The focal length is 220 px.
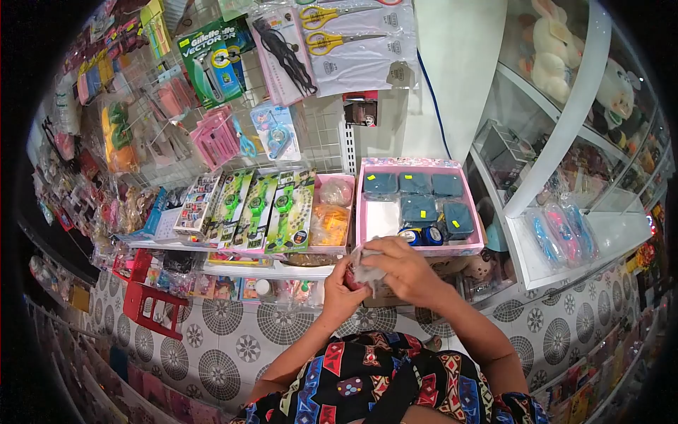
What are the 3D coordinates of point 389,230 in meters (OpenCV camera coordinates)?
(0.107, 0.008, 0.578)

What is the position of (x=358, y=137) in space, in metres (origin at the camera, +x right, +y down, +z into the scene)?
(0.029, -0.312, 0.712)

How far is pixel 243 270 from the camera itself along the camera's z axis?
884 millimetres

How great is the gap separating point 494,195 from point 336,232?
1.478 ft

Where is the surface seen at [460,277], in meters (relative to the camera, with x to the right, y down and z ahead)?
(0.441, 0.202, 0.769)

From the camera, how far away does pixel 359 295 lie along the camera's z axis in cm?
34.6

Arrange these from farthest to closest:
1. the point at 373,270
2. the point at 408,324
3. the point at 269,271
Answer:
the point at 408,324
the point at 269,271
the point at 373,270

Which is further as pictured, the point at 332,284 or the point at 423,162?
the point at 423,162

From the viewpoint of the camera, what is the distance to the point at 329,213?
584 millimetres

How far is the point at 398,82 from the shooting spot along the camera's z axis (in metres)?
0.507

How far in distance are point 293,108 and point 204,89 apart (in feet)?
0.707

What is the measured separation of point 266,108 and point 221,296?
120.4cm

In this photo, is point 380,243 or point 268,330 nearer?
point 380,243

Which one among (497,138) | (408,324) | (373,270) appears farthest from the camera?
(408,324)

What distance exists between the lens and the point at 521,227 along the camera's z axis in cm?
43.2

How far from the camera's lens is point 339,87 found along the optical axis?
403 millimetres

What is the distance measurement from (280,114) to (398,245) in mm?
370

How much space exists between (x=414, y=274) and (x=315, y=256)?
64.6cm

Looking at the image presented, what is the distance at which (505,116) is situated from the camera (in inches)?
20.04

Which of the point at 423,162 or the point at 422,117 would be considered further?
the point at 423,162

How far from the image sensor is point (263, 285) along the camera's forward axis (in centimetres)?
107.0

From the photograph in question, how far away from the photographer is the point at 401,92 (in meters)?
0.543

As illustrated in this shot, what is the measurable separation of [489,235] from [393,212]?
0.309 meters
